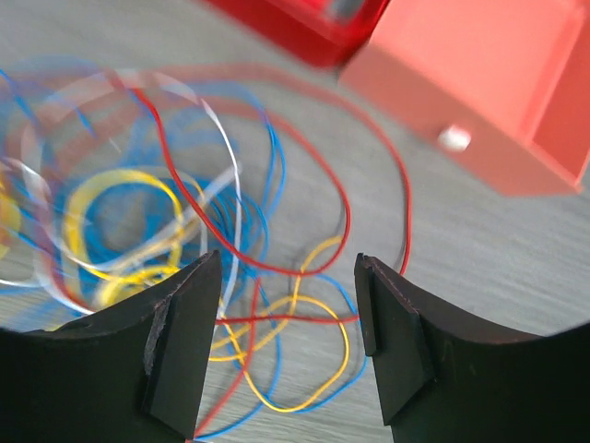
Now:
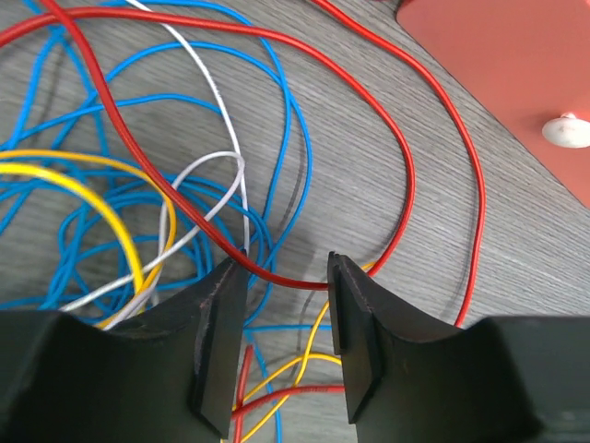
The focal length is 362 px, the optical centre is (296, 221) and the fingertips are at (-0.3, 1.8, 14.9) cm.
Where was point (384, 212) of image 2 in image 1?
[342, 199]
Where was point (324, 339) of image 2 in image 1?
[307, 287]
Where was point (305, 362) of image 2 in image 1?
[295, 301]
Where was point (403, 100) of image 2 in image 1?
[347, 129]
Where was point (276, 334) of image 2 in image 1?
[272, 278]
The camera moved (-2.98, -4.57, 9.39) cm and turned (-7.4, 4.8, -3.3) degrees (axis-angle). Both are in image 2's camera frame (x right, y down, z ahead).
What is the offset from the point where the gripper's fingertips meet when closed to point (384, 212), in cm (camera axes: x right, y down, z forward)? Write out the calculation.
Same point in image 1: (342, 199)
Lens distortion: small
With the camera's turn undone = (342, 199) rotated by (7.4, -4.8, 3.3) degrees = (314, 154)
Shift in x = 314 − 384 = -70 px
Pixels from centre = 314 − 296 = 18 px
Depth = (focal length × move right − pixels from centre × move ahead) / shift = (362 × (-2.98) − 18 × 9.39) / (-70) = (-1078.76 − 169.02) / (-70) = -1247.78 / (-70) = 17.8 cm
Right of the camera = (x − centre x) × depth / focal length = (384 − 296) × 17.8 / 362 = 4.3 cm
Down from the camera = (y − centre y) × depth / focal length = (212 − 221) × 17.8 / 362 = -0.4 cm
From the fingertips = (right, down, depth) − fingertips = (4.3, -0.4, 17.8) − (-0.3, 1.8, 14.9) = (4.6, -2.2, 2.9) cm
Would the fingertips close on that exact spot? no
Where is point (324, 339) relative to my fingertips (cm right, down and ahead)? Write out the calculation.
Same point in image 1: (307, 287)
Lens distortion: small
With the camera's turn undone = (307, 287) rotated by (7.4, -4.8, 3.3) degrees = (274, 239)
Shift in y = 239 − 339 = -100 px
Pixels from centre = 239 − 221 = 18 px
Depth = (focal length × move down − pixels from centre × move ahead) / shift = (362 × (-4.57) − 18 × 9.39) / (-100) = (-1654.34 − 169.02) / (-100) = -1823.36 / (-100) = 18.2 cm
Right of the camera = (x − centre x) × depth / focal length = (324 − 296) × 18.2 / 362 = 1.4 cm
Down from the camera = (y − centre y) × depth / focal length = (339 − 221) × 18.2 / 362 = 5.9 cm
From the fingertips = (right, down, depth) − fingertips = (1.4, 5.9, 18.2) − (-0.3, 1.8, 14.9) = (1.7, 4.1, 3.3) cm
Would the fingertips close on that exact spot? no
